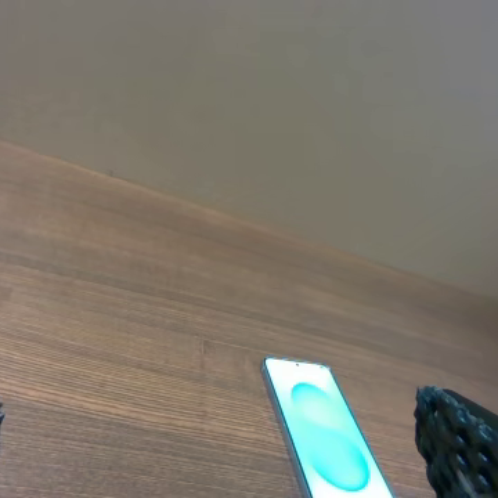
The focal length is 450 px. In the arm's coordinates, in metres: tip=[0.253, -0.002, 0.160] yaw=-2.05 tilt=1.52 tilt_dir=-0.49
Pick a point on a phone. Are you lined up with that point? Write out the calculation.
Phone: pixel (334, 461)
Where the gripper would land if it went straight down: below the image
Gap right in the image ~ 0.159 m
Gap up in the image ~ 0.146 m
Image right, in the arm's axes = (cos(yaw), sin(yaw)) = (cos(-2.05), sin(-2.05)) = (-0.461, -0.887)
Image up, in the arm's axes = (-sin(yaw), cos(yaw)) = (0.887, -0.461)
Move = gap right * image right + gap up * image up = 0.159 * (-0.461, -0.887) + 0.146 * (0.887, -0.461) = (0.056, -0.208) m
New position = tip + move = (0.253, -0.002) + (0.056, -0.208) = (0.309, -0.210) m
Length of the move = sqrt(0.056**2 + (-0.208)**2) = 0.215 m
Lined up (within 0.02 m)? 0.215 >= 0.02, so no
